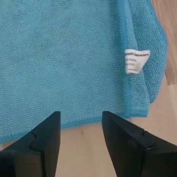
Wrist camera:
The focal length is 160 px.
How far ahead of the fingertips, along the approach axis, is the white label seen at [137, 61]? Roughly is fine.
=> 0.06 metres
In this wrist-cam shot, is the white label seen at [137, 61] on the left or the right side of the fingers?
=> right
